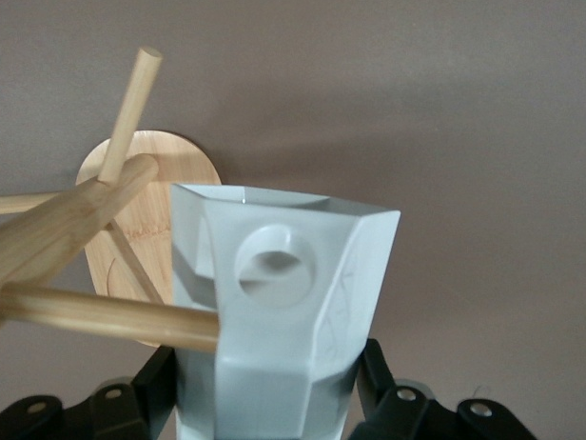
Seen from the camera, the bamboo rack at [57, 237] lies at a depth of 13.5 centimeters.
By my estimate, the point at [146, 304] is 9.9 centimeters from the camera.
The additional distance from the camera to the point at [31, 137], beyond the cup at [290, 376], is 20.3 centimeters.
The distance from the camera to the point at [280, 168] is 35.6 centimeters.
The distance from the camera to the point at [135, 207] is 33.4 centimeters.
The point at [498, 259] is farther from the camera than the point at [22, 375] by 6.5 centimeters.
The straight-line distance between the bamboo rack at [57, 237] and the cup at [290, 376] is 9.9 centimeters.
From the viewpoint of this photo, the point at [449, 248] is 41.6 centimeters away.
